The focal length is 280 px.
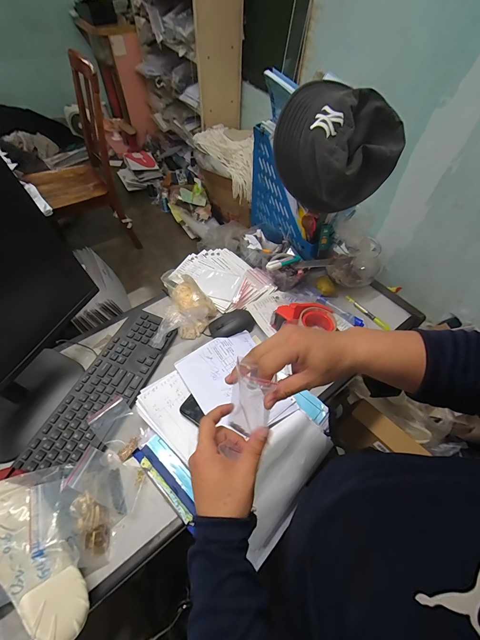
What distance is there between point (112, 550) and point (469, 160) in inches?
59.59

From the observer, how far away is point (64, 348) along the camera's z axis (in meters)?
0.633

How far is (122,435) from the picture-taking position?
0.522 meters

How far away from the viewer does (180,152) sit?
2083 millimetres

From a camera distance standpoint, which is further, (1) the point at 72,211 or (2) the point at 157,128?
(2) the point at 157,128

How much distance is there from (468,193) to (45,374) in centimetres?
147.9

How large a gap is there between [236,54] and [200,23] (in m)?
0.232

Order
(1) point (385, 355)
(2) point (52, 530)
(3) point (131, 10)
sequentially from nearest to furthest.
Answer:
1. (1) point (385, 355)
2. (2) point (52, 530)
3. (3) point (131, 10)

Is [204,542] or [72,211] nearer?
[204,542]

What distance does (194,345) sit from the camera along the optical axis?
0.647 metres

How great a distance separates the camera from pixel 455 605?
181 millimetres

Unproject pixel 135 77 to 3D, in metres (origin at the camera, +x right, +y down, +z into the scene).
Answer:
(-0.731, -1.690, 1.926)

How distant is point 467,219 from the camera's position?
3.457 feet

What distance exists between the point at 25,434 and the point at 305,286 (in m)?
0.695

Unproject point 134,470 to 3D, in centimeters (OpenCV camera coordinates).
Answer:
(-19.2, 27.2, 50.0)

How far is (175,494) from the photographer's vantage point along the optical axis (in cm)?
46.3

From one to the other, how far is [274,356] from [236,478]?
0.134 metres

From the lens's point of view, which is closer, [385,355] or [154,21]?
[385,355]

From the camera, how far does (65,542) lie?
1.302 ft

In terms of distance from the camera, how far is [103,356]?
0.604 meters

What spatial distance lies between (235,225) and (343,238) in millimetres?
1159

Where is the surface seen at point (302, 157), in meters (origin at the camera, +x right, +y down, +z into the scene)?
(0.114, -0.295, 0.502)

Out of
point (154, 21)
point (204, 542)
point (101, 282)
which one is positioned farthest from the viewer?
point (154, 21)
